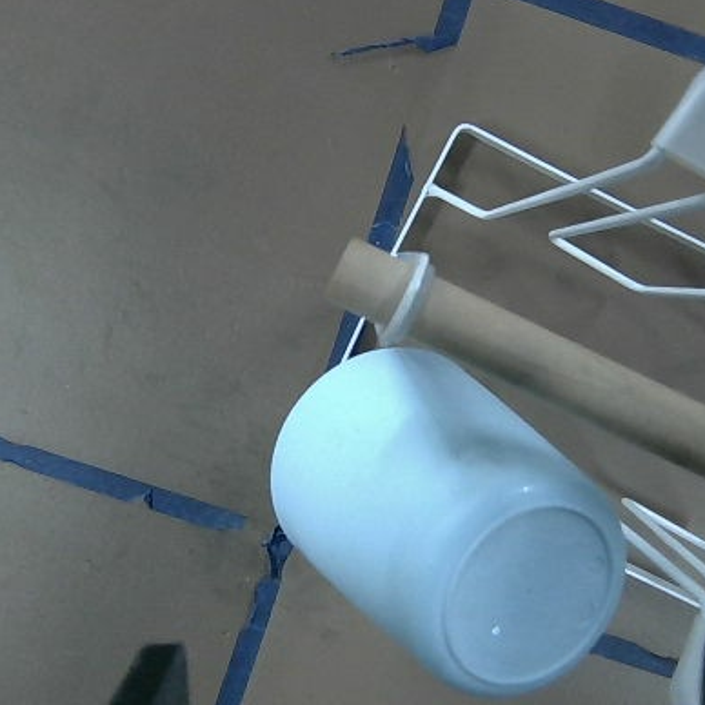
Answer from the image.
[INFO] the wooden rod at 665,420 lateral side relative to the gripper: right
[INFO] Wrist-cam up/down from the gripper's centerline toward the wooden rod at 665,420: up
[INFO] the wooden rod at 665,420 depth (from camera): 16.8 cm
